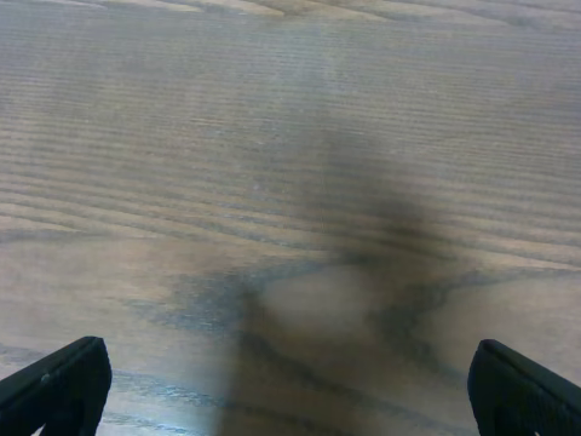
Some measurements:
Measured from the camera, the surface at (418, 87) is 253 mm away.
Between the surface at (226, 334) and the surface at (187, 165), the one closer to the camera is the surface at (226, 334).
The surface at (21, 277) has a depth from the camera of 200 mm.
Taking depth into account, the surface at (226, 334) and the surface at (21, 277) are 112 mm apart.
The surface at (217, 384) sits 178 mm from the camera.
